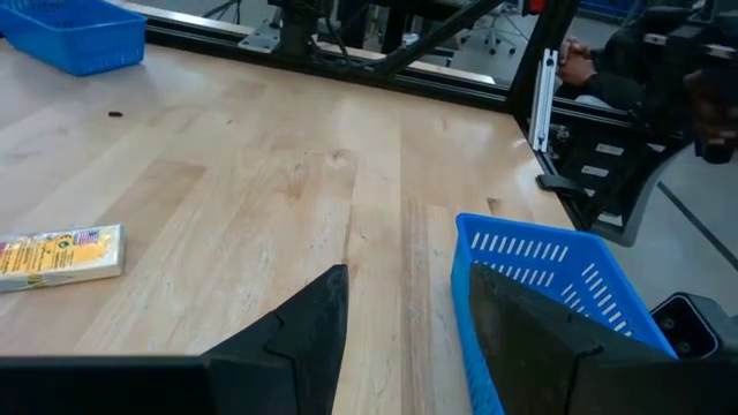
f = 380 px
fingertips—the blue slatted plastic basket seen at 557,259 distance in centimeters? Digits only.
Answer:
21.7
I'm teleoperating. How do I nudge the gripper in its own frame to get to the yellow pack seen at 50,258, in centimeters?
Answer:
left 20.8, down 4.9 and forward 10.6
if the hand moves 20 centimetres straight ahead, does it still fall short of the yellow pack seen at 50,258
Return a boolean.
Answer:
false
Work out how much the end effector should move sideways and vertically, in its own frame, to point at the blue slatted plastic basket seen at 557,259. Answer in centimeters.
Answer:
right 13.0 and down 7.5
